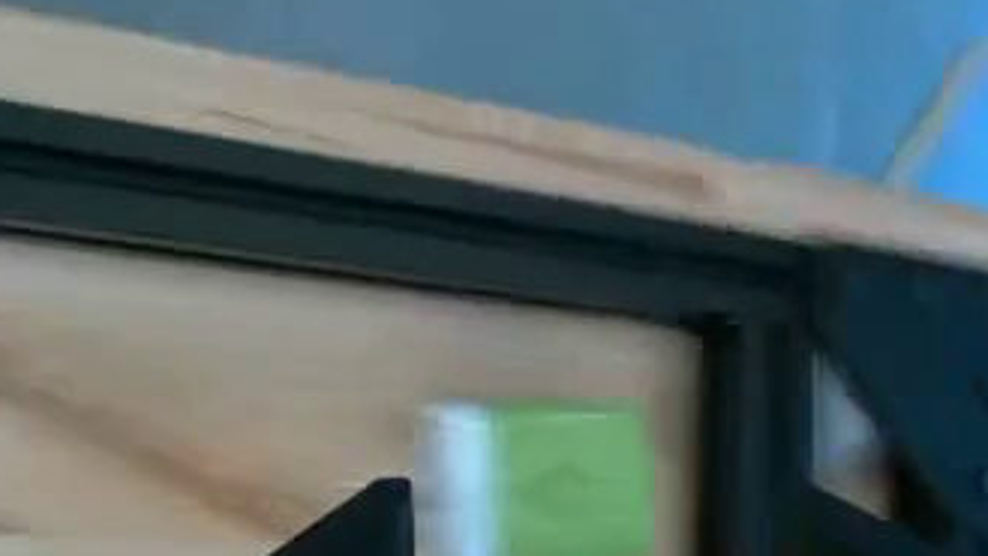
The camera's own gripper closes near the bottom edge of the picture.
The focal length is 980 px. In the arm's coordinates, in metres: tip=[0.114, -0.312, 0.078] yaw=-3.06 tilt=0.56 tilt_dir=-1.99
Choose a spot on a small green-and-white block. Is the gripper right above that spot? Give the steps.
Small green-and-white block: pixel (542, 488)
Spot straight below the gripper: (424, 501)
Offset right in the image ≈ 0.025 m
Offset up in the image ≈ 0.003 m
Image right, in the arm's axes = (cos(yaw), sin(yaw)) = (cos(-3.06), sin(-3.06)) = (-0.997, -0.082)
Image up, in the arm's axes = (-sin(yaw), cos(yaw)) = (0.082, -0.997)
Move = offset right × image right + offset up × image up = 0.025 × (-0.997, -0.082) + 0.003 × (0.082, -0.997) = (-0.025, -0.005) m
Goal = tip + move = (0.114, -0.312) + (-0.025, -0.005) = (0.089, -0.317) m
Distance to move = √((-0.025)² + (-0.005)²) = 0.025 m
Lined up (within 0.02 m)? 0.025 ≥ 0.02, so no
